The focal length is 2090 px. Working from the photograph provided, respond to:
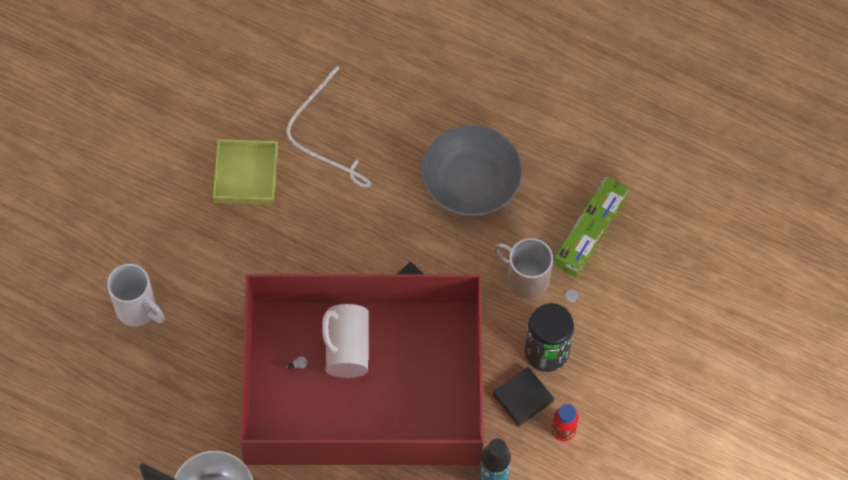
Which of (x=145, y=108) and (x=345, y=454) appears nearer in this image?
(x=345, y=454)

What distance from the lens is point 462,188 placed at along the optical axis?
12.303 ft

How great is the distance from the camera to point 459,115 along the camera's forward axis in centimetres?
381.4

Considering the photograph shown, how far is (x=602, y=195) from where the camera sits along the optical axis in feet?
12.161

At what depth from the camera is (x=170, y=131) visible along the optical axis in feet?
12.454

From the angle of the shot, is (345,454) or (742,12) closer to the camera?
(345,454)

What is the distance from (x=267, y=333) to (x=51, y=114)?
0.589m

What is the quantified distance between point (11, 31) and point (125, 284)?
1.897 feet

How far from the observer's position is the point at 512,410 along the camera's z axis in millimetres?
3563

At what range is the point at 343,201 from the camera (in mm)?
3742

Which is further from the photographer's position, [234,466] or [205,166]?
[205,166]

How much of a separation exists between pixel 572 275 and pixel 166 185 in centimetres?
74.3

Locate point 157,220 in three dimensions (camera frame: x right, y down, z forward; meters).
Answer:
(-0.474, -0.035, 3.724)

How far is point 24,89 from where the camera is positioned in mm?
3828

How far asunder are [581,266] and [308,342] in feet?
1.626

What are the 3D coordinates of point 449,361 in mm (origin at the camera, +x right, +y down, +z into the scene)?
(44, 210, 3617)

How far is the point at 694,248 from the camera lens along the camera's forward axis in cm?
371.0

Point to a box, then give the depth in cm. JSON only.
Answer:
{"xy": [523, 396], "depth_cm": 357.3}
